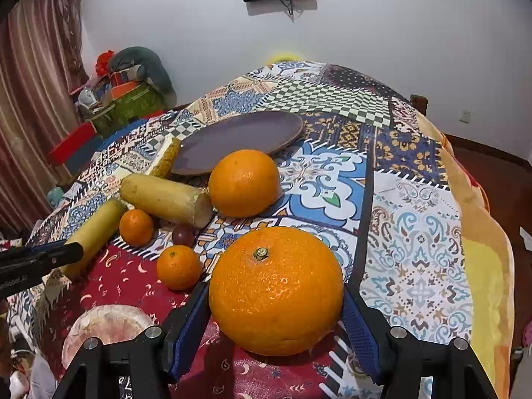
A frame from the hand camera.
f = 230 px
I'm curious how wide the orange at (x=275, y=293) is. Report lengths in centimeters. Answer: 5.9 centimeters
